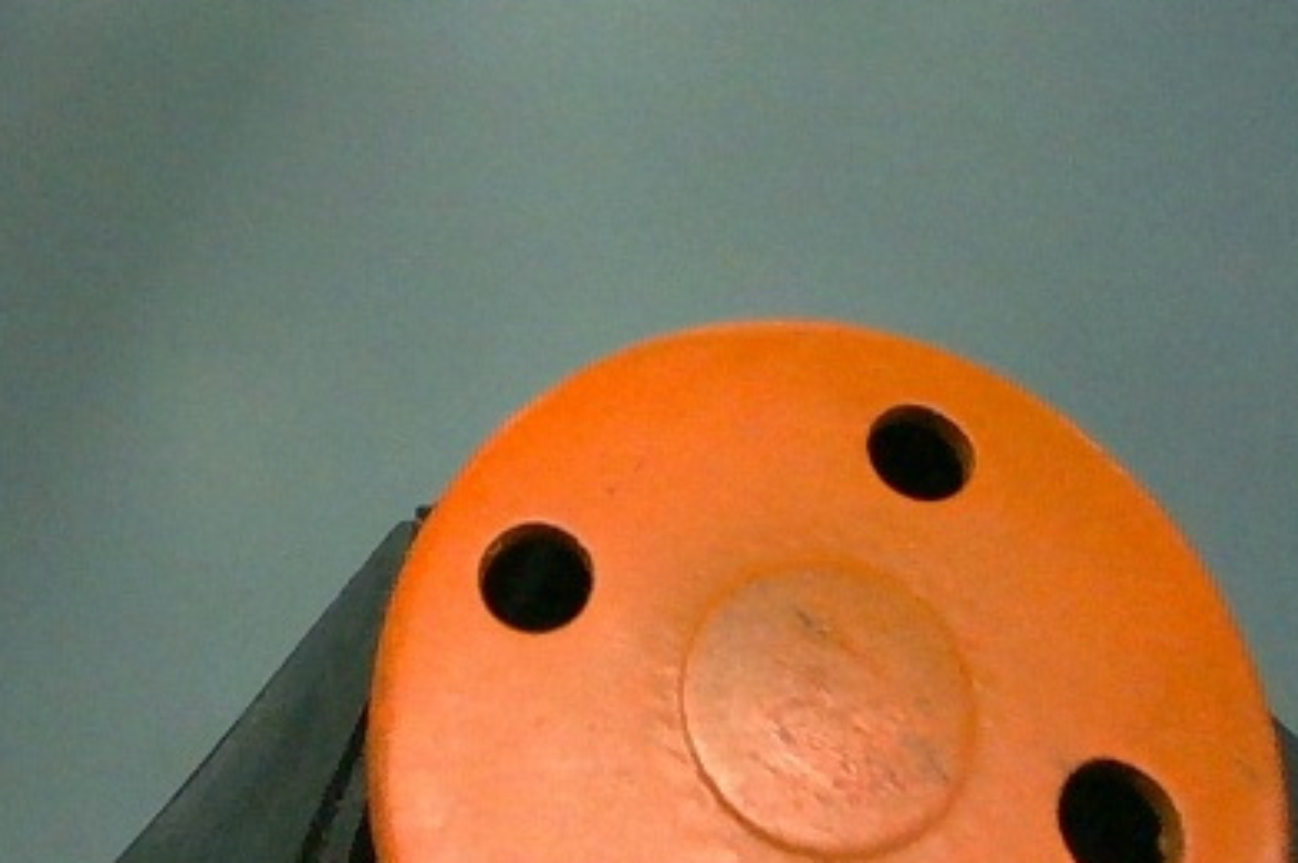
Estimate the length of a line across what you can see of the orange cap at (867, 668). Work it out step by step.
Actual size ≈ 4.6 cm
Opposite edges: (380, 668), (1253, 668)
Size in the image = 1253 − 380 = 873 px
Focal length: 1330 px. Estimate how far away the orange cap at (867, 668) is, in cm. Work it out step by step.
Distance from the camera = focal length × actual size / size in the image = 1330 × 4.6 / 873 = 7.0 cm
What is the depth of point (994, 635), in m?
0.07
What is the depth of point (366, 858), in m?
0.07
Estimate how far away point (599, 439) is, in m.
0.07
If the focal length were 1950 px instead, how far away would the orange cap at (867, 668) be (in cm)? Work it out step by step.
Distance from the camera = focal length × actual size / size in the image = 1950 × 4.6 / 873 = 10.3 cm
